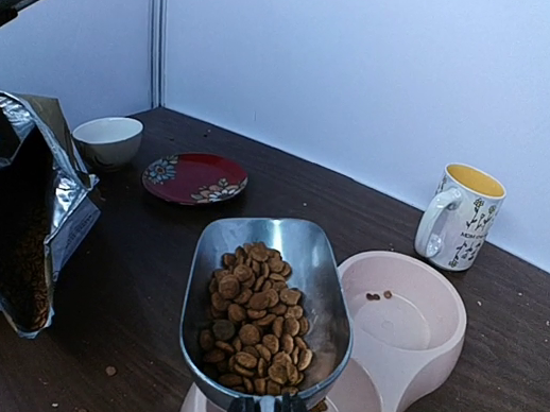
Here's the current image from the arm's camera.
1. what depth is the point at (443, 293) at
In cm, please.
Approx. 33.5 cm.
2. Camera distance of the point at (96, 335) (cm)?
Approx. 29.0 cm.
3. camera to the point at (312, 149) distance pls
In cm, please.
Approx. 68.2 cm.
